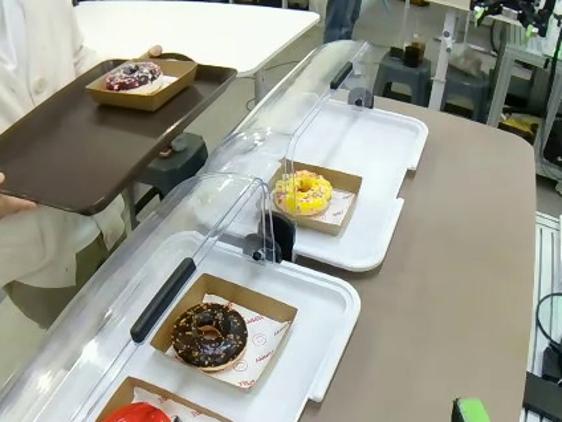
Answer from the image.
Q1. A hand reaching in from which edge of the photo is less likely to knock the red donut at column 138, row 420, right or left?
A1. Right

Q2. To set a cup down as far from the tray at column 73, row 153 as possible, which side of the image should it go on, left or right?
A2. Right

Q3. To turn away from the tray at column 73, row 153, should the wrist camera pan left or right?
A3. Right

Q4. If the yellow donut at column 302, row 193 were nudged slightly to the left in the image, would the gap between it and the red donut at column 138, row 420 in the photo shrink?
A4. Yes

